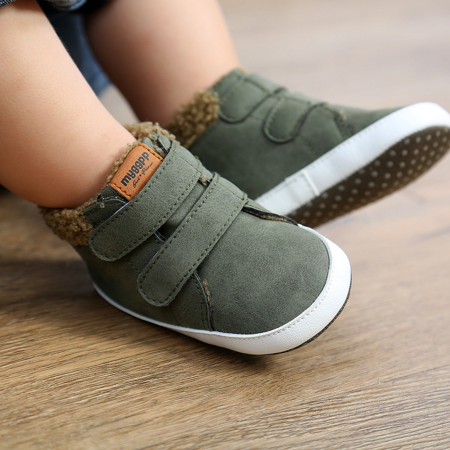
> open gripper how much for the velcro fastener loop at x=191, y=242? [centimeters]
1.5 centimeters.
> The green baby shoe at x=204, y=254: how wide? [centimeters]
6.0 centimeters.
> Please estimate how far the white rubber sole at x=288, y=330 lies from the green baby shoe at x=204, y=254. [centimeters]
4.3 centimeters.
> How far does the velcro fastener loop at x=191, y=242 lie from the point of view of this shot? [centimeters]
25.6 centimeters.
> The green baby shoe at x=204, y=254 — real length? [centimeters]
12.1 centimeters.
